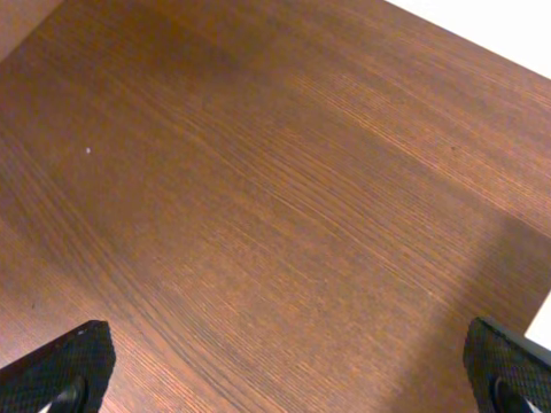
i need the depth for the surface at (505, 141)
34.3 centimeters
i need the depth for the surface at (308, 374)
30.4 centimeters
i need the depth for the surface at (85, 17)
45.9 centimeters
